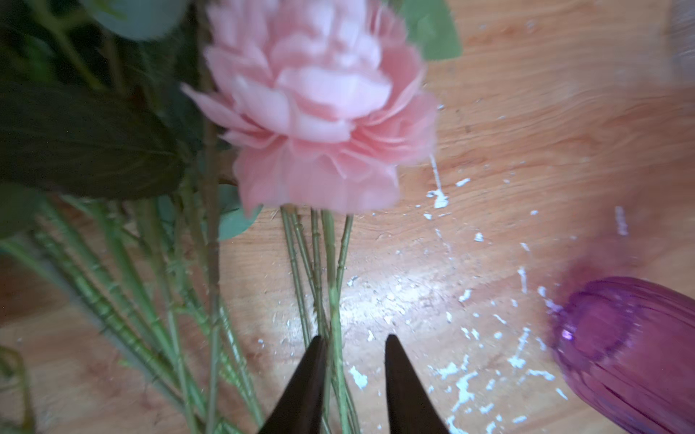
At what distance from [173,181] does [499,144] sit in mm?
197

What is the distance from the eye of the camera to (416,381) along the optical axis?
0.070 metres

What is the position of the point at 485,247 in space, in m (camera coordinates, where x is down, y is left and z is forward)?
(0.028, -0.103, 0.189)

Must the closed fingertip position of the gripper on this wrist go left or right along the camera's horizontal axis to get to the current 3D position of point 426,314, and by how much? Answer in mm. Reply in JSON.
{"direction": "right", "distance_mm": 58}

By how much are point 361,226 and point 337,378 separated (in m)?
0.103

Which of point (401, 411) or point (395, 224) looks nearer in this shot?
point (401, 411)

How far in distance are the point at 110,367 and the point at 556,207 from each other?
33.0cm

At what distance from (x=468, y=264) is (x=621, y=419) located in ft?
0.479

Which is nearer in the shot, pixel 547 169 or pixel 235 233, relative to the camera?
pixel 235 233

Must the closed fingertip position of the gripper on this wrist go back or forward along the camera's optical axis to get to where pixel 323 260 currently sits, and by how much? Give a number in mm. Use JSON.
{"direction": "forward", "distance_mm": 72}

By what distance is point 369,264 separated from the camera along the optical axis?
17.3cm

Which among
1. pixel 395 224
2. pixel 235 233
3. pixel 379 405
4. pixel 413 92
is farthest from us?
pixel 379 405

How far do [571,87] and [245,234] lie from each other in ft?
0.832

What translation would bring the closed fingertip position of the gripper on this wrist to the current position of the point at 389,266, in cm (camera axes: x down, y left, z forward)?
(-1.2, -2.7, 8.2)

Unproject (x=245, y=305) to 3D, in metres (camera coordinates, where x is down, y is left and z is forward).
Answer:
(0.060, 0.071, 0.160)

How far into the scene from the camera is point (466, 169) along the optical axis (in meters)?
0.176

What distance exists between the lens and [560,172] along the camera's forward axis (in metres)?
0.191

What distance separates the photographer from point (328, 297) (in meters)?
0.164

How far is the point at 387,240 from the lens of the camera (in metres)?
0.172

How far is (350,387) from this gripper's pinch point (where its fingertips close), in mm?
119

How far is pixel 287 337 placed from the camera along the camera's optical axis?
16.9cm

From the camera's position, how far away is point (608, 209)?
0.678 ft

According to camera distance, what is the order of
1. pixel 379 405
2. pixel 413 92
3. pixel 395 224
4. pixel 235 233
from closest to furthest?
pixel 413 92
pixel 235 233
pixel 395 224
pixel 379 405

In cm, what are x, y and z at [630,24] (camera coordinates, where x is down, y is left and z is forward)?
(-13.0, -20.9, 18.3)

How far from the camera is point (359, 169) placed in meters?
0.063

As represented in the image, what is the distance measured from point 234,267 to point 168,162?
0.286 feet

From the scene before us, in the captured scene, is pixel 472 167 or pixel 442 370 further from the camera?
pixel 442 370
